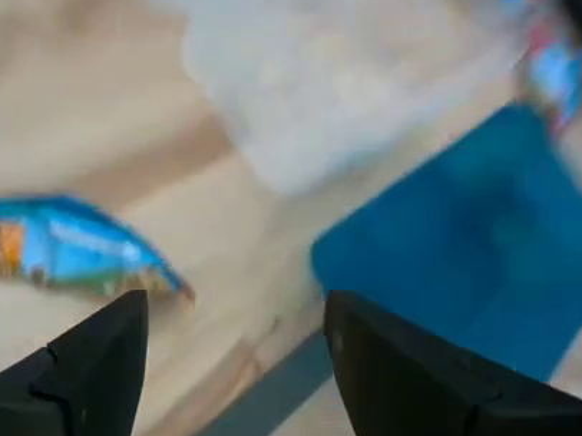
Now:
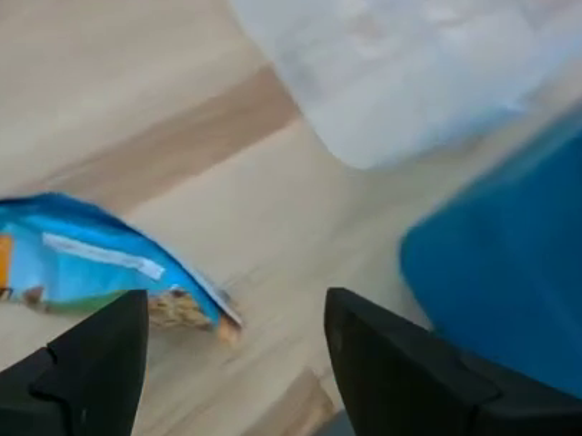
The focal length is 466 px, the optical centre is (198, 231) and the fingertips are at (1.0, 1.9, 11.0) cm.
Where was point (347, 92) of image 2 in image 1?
[271, 135]
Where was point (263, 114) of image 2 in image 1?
[209, 148]
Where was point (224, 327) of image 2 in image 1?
[182, 300]
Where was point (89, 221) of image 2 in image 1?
[84, 218]
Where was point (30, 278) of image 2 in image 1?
[37, 258]
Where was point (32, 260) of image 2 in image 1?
[39, 244]
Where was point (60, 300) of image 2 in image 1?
[60, 278]
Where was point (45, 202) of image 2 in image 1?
[52, 204]
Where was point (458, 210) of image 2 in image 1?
[353, 223]
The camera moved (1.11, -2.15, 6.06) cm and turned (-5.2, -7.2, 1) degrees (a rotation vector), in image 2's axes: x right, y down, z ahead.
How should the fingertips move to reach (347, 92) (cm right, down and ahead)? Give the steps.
Same point in image 1: (271, 135)
Lens distortion: small, but there's too little parallax to triangulate reliably
Estimated depth ≈ 22.9 cm
Right of the camera = (x - centre x) * depth / focal length = (347 - 198) * 22.9 / 466 = 7.3 cm
Down from the camera = (y - centre y) * depth / focal length = (92 - 231) * 22.9 / 466 = -6.8 cm
Offset = (right, down, depth) - fingertips = (7.3, -6.8, 22.9) - (1.0, 1.9, 11.0) = (6.3, -8.7, 11.9) cm
Between the fingers? no
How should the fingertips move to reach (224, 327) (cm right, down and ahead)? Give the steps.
Same point in image 1: (182, 300)
Lens distortion: small
Corrected for the turn = (182, 300) rotated by (5.2, 7.2, -1) degrees = (241, 257)
Shift in y = 257 - 327 = -70 px
Pixels from centre = 257 - 231 = 26 px
Depth = (focal length * move down - pixels from centre * move ahead) / shift = (466 * (-2.15) - 26 * 6.06) / (-70) = (-1001.9 - 157.56) / (-70) = -1159.46 / (-70) = 16.6 cm
Right of the camera = (x - centre x) * depth / focal length = (224 - 198) * 16.6 / 466 = 0.9 cm
Down from the camera = (y - centre y) * depth / focal length = (327 - 231) * 16.6 / 466 = 3.4 cm
Offset = (right, down, depth) - fingertips = (0.9, 3.4, 16.6) - (1.0, 1.9, 11.0) = (-0.1, 1.5, 5.6) cm
Between the fingers? no
